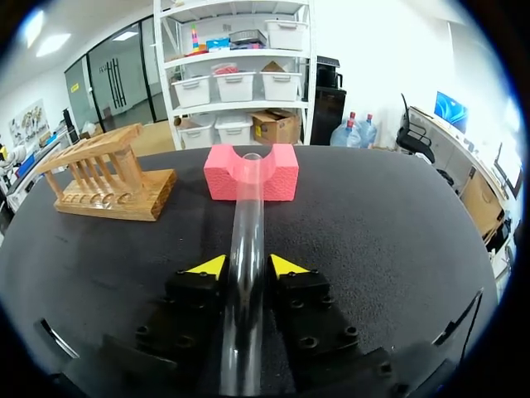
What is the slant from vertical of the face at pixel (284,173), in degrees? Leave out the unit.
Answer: 4
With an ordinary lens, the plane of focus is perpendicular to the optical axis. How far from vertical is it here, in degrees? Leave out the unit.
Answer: 45
